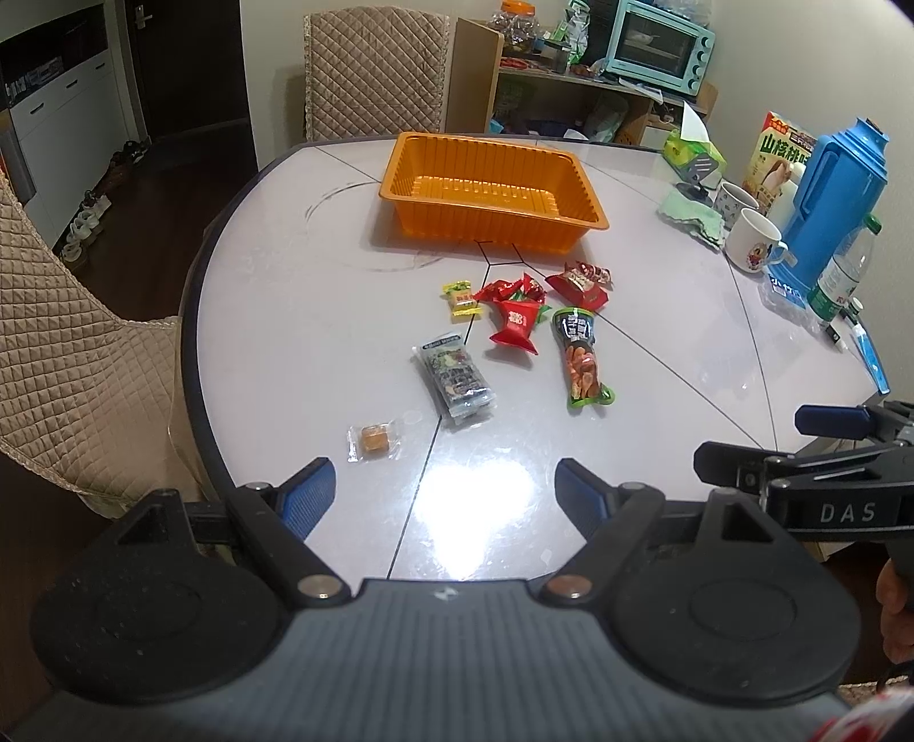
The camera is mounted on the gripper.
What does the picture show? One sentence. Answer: A gripper faces a white table with several wrapped snacks, an orange plastic basket, and cups and bottles along the right side.
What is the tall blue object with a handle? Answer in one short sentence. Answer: It is a thermos jug.
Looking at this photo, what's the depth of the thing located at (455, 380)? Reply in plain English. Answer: The depth of the thing located at (455, 380) is 36.6 centimeters.
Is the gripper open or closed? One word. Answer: Open
